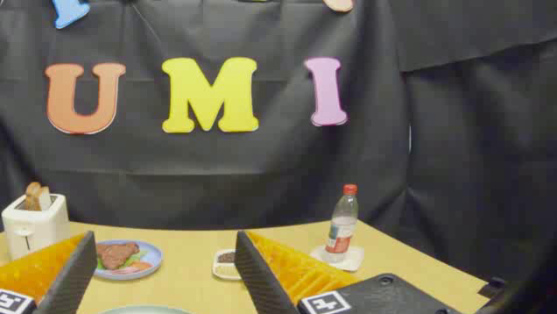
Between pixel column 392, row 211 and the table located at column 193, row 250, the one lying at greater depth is pixel column 392, row 211.
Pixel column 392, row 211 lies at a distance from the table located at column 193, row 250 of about 89.0 centimeters.
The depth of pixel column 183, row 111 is 95.9 centimeters.
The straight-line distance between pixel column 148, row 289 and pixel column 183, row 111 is 70.7 centimeters.
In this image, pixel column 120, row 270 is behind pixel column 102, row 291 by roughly 8.4 centimeters.
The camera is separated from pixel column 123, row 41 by 83.4 centimeters.
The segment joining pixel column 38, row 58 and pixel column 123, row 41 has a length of 35.0 centimeters.
